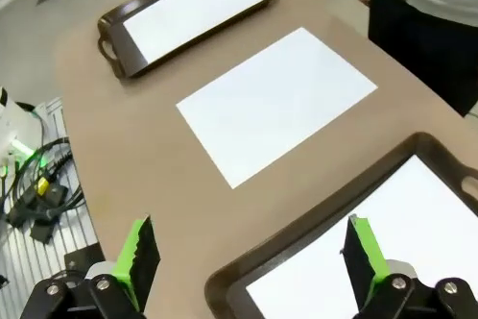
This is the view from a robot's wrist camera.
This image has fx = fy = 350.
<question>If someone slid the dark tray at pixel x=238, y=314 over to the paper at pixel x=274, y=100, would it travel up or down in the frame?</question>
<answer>Up.</answer>
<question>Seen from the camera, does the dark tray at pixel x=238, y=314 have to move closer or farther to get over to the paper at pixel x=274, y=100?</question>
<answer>Farther.</answer>
